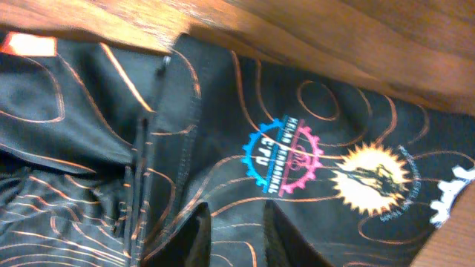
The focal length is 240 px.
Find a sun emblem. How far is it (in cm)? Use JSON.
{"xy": [369, 180], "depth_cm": 13.7}
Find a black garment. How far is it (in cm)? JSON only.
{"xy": [147, 164], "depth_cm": 12.8}
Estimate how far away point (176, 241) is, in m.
0.065
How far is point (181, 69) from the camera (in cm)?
11.8
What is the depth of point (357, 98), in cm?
12.8
